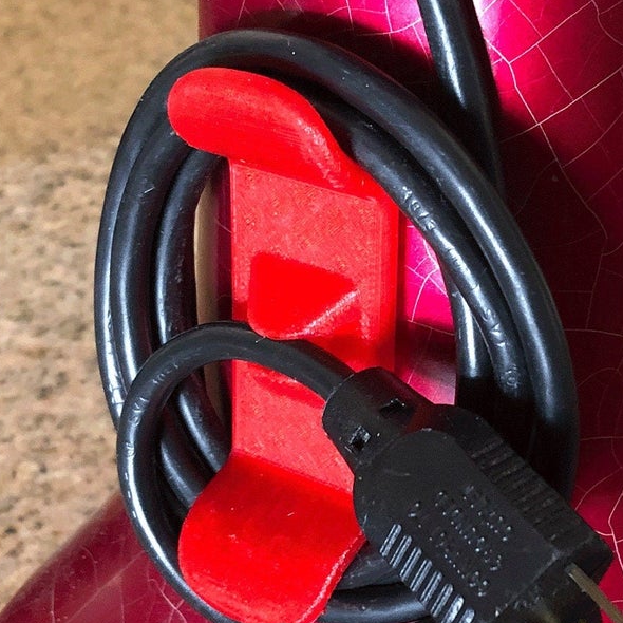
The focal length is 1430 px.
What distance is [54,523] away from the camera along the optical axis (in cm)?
46

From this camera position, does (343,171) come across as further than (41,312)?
No

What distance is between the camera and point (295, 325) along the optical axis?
0.29 m

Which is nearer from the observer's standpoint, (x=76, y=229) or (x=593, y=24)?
(x=593, y=24)

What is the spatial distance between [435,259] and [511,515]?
6 cm

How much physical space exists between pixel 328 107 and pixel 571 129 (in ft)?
0.17

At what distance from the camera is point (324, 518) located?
29cm

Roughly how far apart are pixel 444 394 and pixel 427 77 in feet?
0.22

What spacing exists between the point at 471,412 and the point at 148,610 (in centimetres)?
13

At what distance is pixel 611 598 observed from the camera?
1.00 feet

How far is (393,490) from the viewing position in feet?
0.80

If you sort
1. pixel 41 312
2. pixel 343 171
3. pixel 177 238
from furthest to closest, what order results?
pixel 41 312 > pixel 177 238 > pixel 343 171

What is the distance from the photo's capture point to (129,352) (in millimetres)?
316

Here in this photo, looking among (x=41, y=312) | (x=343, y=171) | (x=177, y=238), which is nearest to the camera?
(x=343, y=171)

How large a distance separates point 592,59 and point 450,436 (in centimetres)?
8

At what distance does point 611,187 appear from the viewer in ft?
0.94

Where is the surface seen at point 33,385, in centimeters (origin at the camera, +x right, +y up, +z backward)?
(-10, -3, -52)

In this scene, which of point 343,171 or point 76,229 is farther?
point 76,229

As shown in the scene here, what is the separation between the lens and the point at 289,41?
27cm

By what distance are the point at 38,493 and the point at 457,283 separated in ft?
0.83

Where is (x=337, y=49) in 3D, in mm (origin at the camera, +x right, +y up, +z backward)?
(5, 49, -266)

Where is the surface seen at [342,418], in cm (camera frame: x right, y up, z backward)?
(1, -2, -26)

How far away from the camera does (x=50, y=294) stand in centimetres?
57
